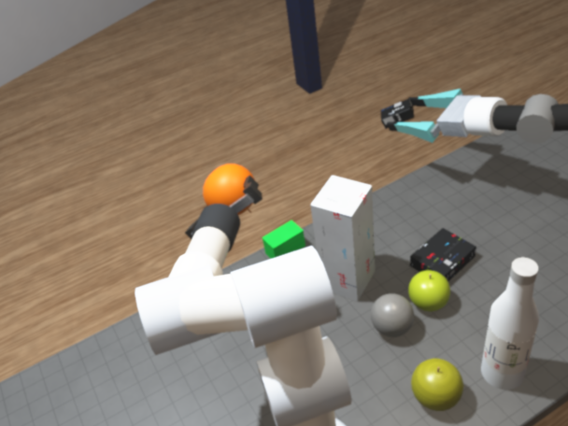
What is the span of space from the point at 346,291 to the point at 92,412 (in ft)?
1.438

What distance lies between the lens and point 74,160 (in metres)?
2.480

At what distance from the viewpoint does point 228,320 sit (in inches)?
24.76

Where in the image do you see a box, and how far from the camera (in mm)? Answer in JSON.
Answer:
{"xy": [345, 234], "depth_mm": 917}

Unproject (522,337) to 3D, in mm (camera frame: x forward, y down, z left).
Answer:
(785, 160, -307)

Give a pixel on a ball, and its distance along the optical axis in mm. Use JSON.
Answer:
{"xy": [392, 315], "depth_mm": 916}

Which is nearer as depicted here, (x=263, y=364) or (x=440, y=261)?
(x=263, y=364)

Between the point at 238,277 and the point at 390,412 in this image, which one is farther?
the point at 390,412

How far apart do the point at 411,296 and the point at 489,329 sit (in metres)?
0.169

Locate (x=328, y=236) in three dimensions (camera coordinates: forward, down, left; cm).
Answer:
(94.1, 3.7, -6.9)

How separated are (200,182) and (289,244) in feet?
4.052

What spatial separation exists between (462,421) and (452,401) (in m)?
0.044

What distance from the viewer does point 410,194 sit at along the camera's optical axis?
46.83 inches

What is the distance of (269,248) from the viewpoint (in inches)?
42.99

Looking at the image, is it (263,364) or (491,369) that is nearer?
(263,364)

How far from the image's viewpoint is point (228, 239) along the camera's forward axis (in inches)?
31.74

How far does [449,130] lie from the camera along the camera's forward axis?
1081 mm

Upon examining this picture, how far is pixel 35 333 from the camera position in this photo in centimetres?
184.6

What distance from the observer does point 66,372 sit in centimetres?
98.9
